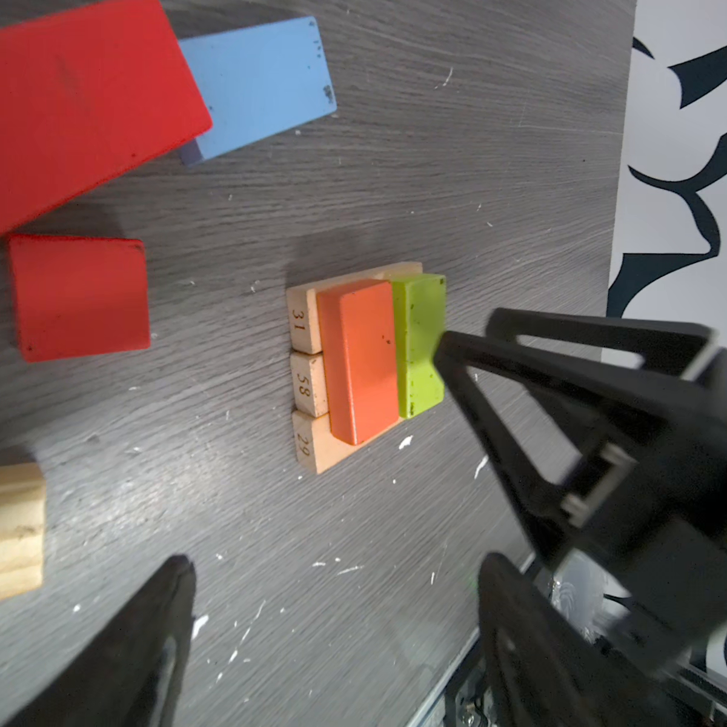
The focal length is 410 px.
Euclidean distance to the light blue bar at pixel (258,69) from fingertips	140 millimetres
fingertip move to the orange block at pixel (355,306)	Right by 11 millimetres, then up by 31 millimetres, then forward by 84 millimetres
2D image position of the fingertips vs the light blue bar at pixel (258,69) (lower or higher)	Lower
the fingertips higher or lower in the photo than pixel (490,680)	Higher
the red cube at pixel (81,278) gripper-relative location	Left by 63 millimetres, then up by 55 millimetres, then forward by 40 millimetres
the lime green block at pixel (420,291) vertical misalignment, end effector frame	Up by 28 millimetres
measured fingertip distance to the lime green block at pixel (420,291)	119 millimetres
